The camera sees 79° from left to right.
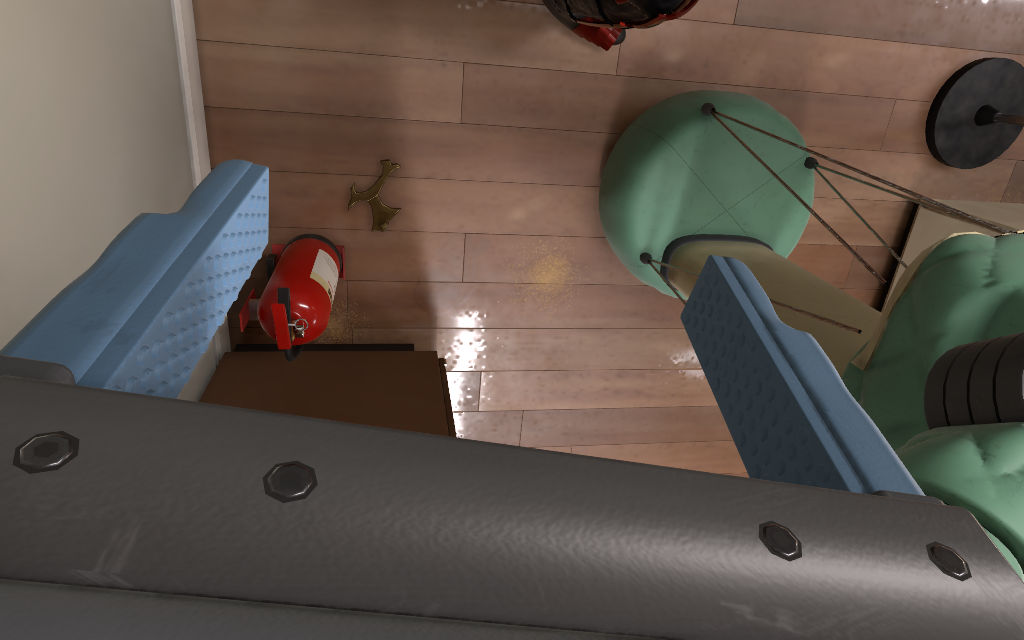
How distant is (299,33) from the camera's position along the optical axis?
1407 millimetres

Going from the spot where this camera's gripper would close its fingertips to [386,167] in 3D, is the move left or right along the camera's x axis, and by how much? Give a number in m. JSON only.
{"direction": "left", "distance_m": 0.308}

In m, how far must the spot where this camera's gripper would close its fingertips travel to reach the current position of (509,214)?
1.54

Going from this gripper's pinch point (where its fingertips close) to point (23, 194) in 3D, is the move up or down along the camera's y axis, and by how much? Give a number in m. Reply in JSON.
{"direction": "up", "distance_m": 0.135}

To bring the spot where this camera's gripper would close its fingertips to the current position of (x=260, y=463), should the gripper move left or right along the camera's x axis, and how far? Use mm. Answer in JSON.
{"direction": "left", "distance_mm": 19}

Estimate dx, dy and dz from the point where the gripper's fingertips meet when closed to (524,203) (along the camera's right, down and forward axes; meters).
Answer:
(0.038, -0.293, 1.510)

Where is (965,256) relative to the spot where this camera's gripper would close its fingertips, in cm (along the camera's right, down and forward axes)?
(54.0, -5.7, 58.2)

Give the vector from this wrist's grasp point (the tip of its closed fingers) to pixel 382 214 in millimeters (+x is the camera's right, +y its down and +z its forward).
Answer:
(-327, -253, 1444)

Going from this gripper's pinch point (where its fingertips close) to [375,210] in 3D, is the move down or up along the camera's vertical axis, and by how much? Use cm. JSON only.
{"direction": "up", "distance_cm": 26.2}

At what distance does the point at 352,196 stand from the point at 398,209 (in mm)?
118

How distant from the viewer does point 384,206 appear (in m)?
1.59

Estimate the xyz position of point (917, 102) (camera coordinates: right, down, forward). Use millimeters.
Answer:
(1131, -607, 1736)

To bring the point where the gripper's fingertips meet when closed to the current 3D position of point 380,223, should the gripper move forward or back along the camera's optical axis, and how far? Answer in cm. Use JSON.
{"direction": "forward", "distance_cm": 145.3}

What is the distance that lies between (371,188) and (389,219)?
90 millimetres

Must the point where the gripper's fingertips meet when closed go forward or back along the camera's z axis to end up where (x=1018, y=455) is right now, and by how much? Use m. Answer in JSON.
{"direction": "forward", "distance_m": 0.324}

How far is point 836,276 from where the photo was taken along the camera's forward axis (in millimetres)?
1930

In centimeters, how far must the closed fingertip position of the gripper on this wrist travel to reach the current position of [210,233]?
6.4

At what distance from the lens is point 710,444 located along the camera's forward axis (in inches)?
83.70

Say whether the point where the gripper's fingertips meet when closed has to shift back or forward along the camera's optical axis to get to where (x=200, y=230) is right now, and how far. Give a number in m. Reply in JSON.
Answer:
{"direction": "back", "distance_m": 0.041}

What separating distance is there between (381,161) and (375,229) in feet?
0.57
